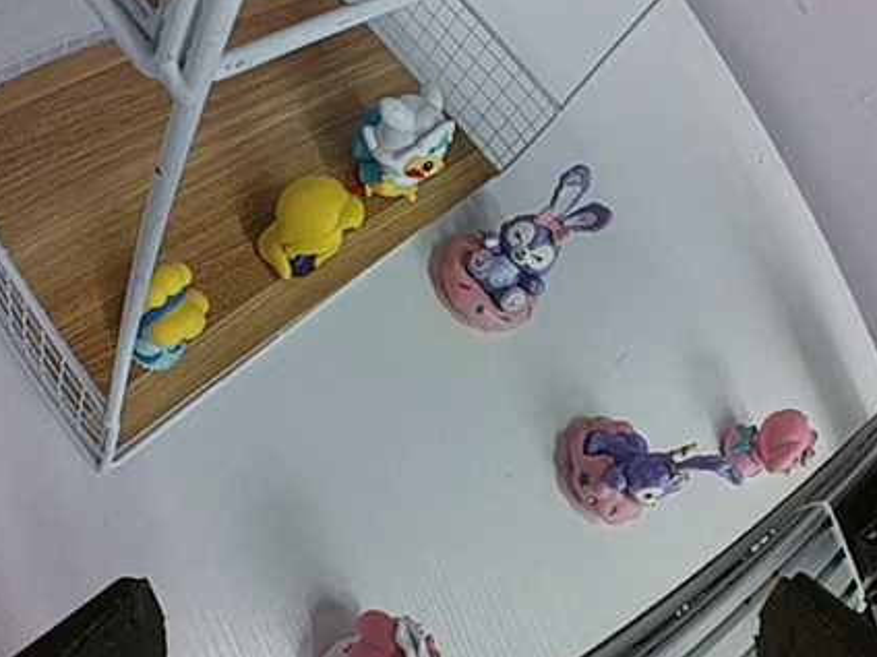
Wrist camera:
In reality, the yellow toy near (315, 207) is 3.7 centimetres wide.
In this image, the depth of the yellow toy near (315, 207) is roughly 30.3 centimetres.
